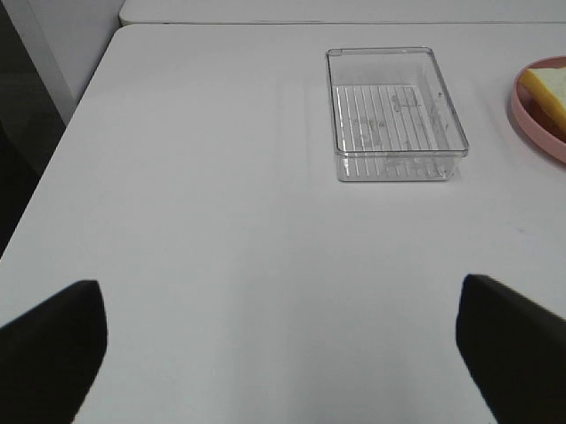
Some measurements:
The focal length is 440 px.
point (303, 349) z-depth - 36.2 cm
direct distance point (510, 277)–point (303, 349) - 20.0 cm
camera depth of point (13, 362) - 8.2 cm
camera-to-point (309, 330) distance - 37.2 cm
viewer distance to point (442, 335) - 36.9 cm
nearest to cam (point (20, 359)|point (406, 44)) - point (20, 359)
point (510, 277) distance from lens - 40.3 cm
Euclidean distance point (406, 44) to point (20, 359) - 66.4 cm
